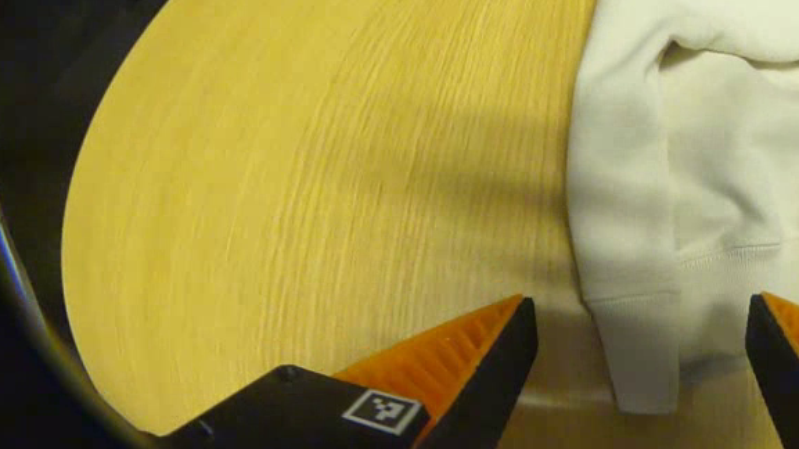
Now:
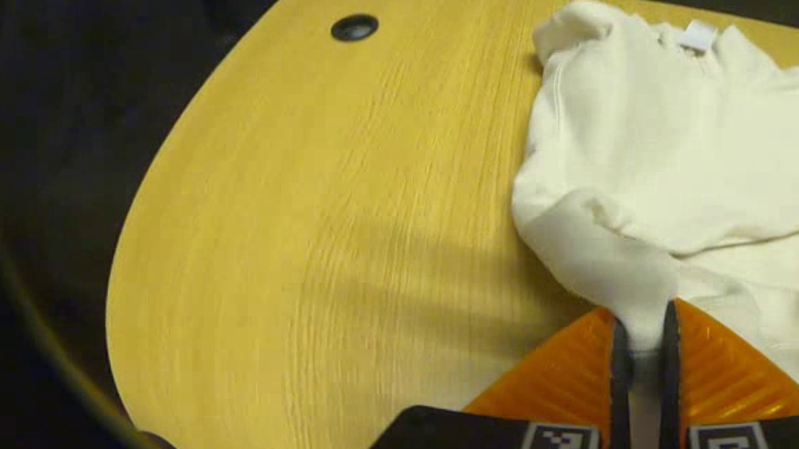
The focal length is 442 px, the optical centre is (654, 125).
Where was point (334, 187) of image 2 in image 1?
out of view
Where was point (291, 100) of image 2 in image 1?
out of view
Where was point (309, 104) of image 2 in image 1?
out of view
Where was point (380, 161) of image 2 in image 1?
out of view
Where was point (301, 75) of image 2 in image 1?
out of view
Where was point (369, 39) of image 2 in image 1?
out of view
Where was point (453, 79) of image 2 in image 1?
out of view
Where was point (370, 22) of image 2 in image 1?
out of view
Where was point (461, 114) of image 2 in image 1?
out of view
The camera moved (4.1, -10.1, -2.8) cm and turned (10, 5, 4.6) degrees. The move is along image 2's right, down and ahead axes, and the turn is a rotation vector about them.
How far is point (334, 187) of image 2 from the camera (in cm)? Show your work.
In image 1: out of view, so can't triangulate
Depth ≈ 26.1 cm
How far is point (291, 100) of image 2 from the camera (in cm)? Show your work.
In image 1: out of view, so can't triangulate
Depth ≈ 30.0 cm
